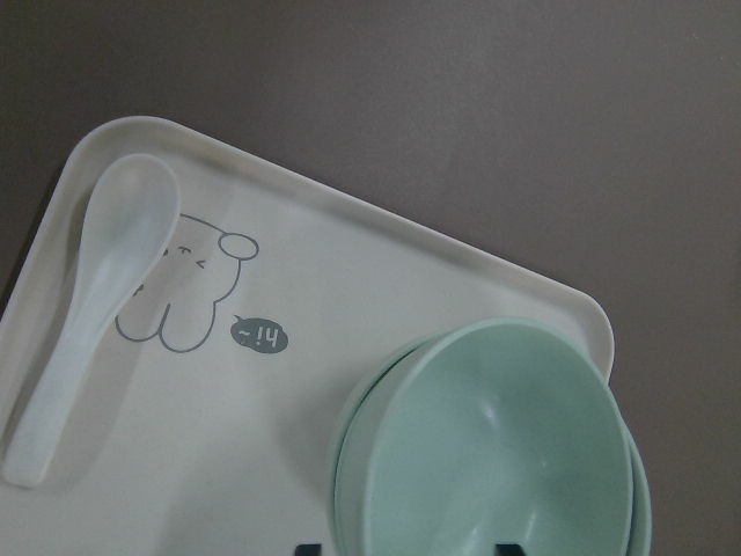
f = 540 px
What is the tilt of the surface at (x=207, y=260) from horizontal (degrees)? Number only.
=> 0
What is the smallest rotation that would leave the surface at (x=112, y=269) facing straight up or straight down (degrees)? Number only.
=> 3
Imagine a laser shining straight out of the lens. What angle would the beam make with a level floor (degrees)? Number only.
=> 70
